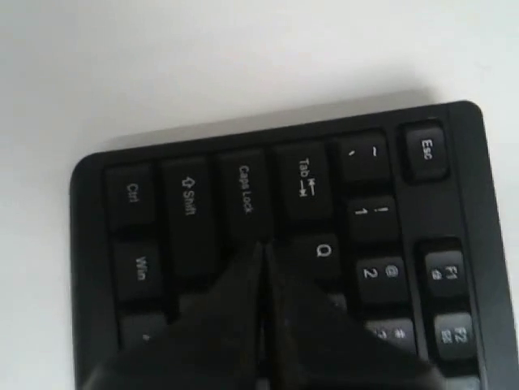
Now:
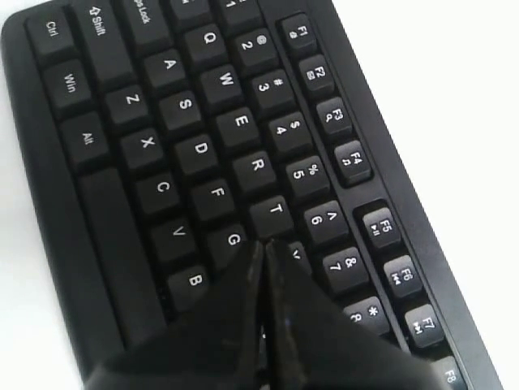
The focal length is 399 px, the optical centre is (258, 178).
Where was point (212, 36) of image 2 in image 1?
[327, 252]
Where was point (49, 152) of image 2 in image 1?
[101, 345]
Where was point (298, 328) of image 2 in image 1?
on the gripper
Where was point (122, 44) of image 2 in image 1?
[212, 234]
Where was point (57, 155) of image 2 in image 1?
[109, 353]
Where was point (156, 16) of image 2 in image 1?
[261, 207]
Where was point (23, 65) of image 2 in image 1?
[92, 226]
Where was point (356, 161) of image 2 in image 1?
out of view
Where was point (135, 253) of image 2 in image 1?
out of view
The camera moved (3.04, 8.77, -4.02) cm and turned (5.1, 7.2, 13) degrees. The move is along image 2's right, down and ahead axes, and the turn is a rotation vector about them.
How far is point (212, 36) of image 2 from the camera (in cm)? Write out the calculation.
Match in image 1: (327, 252)
Lens distortion: small
With the camera's turn undone = (327, 252) rotated by (-5.1, -7.2, -13) degrees = (296, 276)
Parallax in y = 276 - 36 = 240 px
Pixels from centre = 276 - 178 = 98 px
Depth = (focal length * move down - pixels from centre * move ahead) / parallax = (399 * 8.77 - 98 * (-4.02)) / 240 = (3499.23 - (-393.96)) / 240 = 3893.19 / 240 = 16.2 cm
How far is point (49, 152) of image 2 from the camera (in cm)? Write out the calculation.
Match in image 1: (101, 345)
Lens distortion: small
With the camera's turn undone = (101, 345) rotated by (-5.1, -7.2, -13) degrees = (82, 440)
Parallax in y = 440 - 152 = 288 px
Pixels from centre = 440 - 178 = 262 px
Depth = (focal length * move down - pixels from centre * move ahead) / parallax = (399 * 8.77 - 262 * (-4.02)) / 288 = (3499.23 - (-1053.24)) / 288 = 4552.47 / 288 = 15.8 cm
